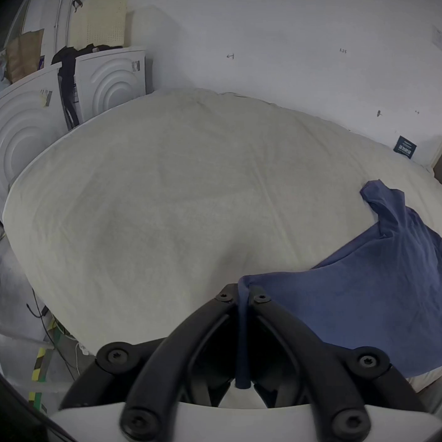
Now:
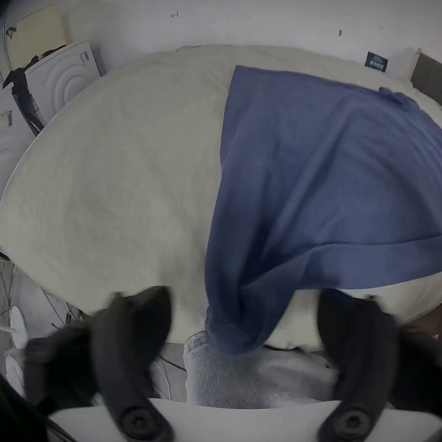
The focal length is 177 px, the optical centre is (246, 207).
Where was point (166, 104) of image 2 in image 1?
[205, 185]
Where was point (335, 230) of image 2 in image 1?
hidden
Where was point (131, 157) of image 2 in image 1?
[163, 245]
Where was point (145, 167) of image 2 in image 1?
[176, 266]
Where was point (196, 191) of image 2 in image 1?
hidden
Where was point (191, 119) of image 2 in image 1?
[227, 220]
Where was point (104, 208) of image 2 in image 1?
[132, 292]
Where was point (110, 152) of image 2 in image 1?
[141, 225]
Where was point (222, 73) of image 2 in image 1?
[264, 155]
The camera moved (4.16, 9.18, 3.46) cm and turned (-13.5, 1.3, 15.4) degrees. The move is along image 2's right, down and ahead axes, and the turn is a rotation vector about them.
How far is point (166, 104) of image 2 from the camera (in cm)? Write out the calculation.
Match in image 1: (205, 185)
Lens distortion: too large to triangulate
Depth ≈ 25.9 cm
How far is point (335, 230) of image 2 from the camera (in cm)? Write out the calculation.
Match in image 1: hidden, so can't triangulate
Depth ≈ 16.2 cm
